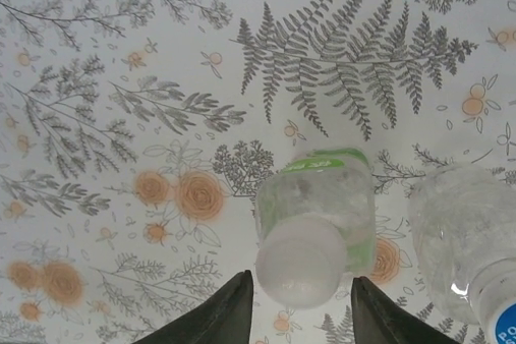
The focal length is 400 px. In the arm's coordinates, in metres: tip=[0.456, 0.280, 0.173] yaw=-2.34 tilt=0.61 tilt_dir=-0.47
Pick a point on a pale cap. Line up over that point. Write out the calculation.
Pale cap: at (301, 256)
Where the gripper would land: (301, 281)
Error right in the image: about 0.001 m
Error up in the image: about 0.011 m
Image right, in the arm's axes = (cos(yaw), sin(yaw)) = (cos(-2.34), sin(-2.34)) = (-0.696, -0.718)
Image up, in the arm's axes = (-sin(yaw), cos(yaw)) = (0.718, -0.696)
Move = error right * image right + error up * image up = 0.001 * (-0.696, -0.718) + 0.011 * (0.718, -0.696) = (0.007, -0.008) m
Goal = tip + move = (0.456, 0.280) + (0.007, -0.008) = (0.463, 0.272) m
Distance to move = sqrt(0.007^2 + (-0.008)^2) = 0.011 m
Already lined up (within 0.02 m)? 0.011 < 0.02, so yes
